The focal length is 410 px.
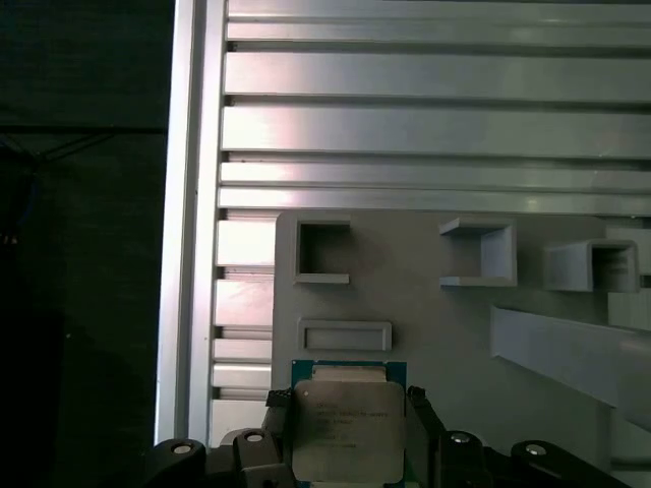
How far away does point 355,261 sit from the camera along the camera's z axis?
0.266 m

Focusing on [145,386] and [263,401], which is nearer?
[263,401]

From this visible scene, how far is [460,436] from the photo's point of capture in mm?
106

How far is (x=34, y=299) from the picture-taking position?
3.646ft

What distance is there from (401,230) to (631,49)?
0.681 feet

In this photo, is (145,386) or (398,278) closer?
(398,278)

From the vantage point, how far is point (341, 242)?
0.876 ft

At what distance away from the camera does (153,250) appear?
1118mm

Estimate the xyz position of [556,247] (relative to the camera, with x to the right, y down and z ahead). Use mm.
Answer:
(149, 0, 256)

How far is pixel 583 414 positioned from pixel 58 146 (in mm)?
1234

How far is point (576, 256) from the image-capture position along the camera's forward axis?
233 millimetres

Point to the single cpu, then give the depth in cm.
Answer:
(346,436), 14.4 cm

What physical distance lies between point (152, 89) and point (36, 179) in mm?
419

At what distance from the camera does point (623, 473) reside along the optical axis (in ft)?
0.852

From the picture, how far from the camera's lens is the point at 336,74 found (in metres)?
0.281

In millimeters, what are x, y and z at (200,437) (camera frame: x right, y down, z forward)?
(-81, 126, 266)

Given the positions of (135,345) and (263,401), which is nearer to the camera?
(263,401)

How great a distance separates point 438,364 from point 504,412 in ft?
0.170
